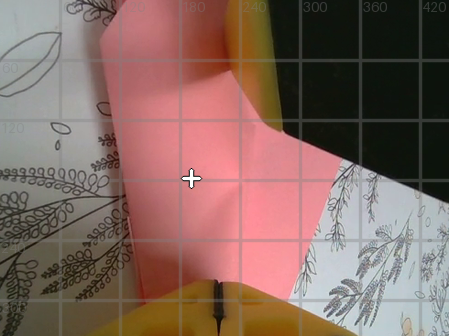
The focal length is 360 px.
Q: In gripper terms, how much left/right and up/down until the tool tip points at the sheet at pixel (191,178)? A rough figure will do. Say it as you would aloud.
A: left: seven millimetres and up: twenty-seven millimetres
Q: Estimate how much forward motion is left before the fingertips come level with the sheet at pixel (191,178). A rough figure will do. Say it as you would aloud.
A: sixteen millimetres
